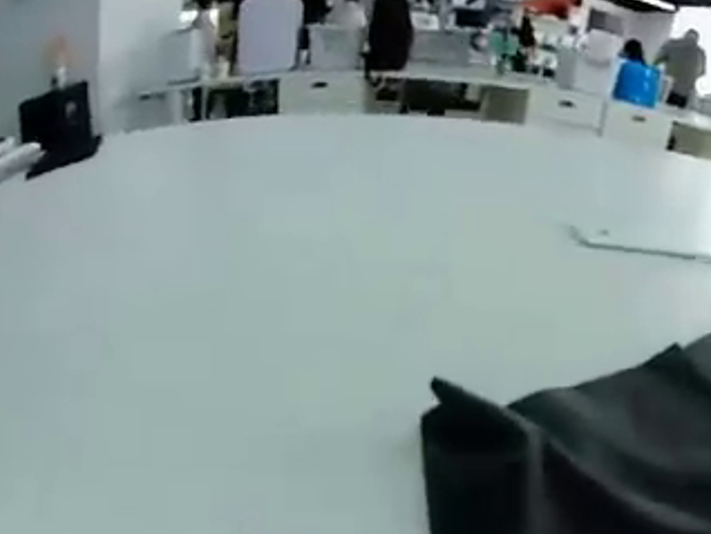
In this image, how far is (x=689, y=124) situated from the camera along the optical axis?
2055 mm

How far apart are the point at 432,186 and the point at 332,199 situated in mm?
114

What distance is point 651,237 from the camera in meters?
0.404

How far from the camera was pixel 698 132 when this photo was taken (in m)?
2.554

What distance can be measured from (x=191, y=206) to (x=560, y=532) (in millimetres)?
455

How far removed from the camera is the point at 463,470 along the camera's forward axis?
0.510 feet

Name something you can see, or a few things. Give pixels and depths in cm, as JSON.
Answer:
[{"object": "white desk", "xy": [148, 369], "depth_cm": 24.9}]

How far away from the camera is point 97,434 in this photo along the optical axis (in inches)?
8.08

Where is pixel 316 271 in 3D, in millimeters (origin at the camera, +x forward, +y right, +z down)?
(339, -28, 3)

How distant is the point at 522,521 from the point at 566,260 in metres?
0.266

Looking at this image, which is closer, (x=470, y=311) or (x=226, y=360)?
(x=226, y=360)

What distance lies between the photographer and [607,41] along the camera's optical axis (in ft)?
6.703

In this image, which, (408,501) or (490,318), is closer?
(408,501)

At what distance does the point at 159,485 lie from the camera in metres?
0.178

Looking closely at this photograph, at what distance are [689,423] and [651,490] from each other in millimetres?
61

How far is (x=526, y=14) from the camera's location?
17.061 ft

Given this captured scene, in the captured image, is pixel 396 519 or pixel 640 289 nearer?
pixel 396 519

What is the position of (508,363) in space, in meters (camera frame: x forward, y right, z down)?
(0.240, 0.082, 0.051)
